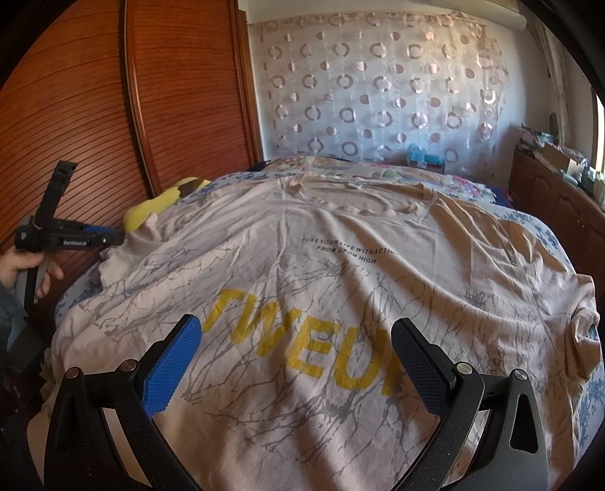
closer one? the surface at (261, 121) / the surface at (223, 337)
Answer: The surface at (223, 337)
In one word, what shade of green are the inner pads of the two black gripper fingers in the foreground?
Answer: Blue
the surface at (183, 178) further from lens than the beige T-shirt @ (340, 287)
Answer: Yes
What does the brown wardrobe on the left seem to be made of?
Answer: Wood
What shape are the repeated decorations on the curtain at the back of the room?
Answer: They are round, and many of them look like rings.
